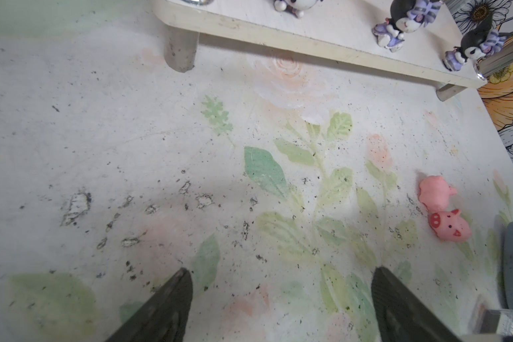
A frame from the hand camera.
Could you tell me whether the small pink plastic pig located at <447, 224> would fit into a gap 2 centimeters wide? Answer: no
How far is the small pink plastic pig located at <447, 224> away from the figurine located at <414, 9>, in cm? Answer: Looks like 22.2 centimeters.
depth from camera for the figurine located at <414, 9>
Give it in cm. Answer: The depth is 20.0 centimeters.
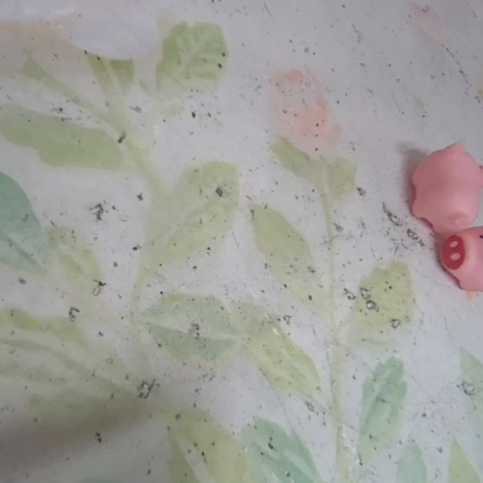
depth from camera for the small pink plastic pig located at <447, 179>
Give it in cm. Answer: The depth is 21.8 centimeters.
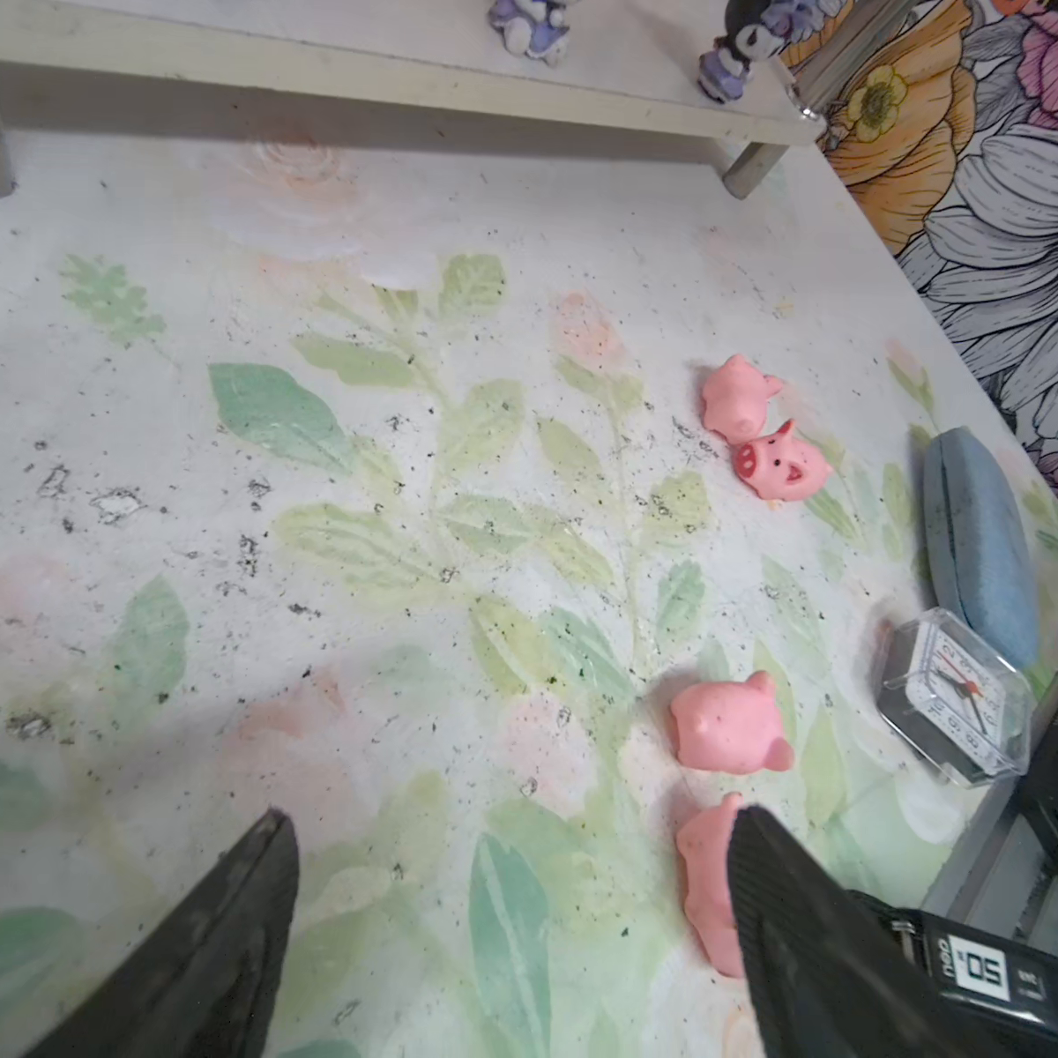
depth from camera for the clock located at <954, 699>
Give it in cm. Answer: The depth is 28.4 centimeters.
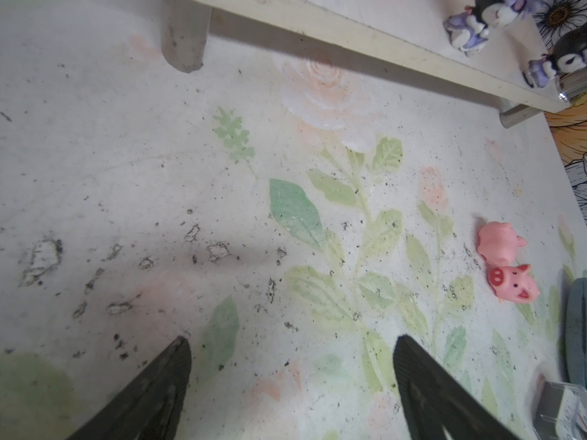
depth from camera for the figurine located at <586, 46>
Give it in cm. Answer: The depth is 22.1 centimeters.
